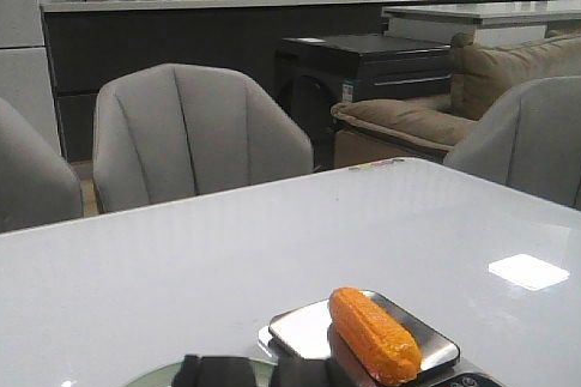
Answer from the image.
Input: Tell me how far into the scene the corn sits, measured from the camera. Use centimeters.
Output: Approx. 47.7 cm.
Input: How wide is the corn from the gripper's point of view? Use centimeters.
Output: Approx. 4.5 cm.
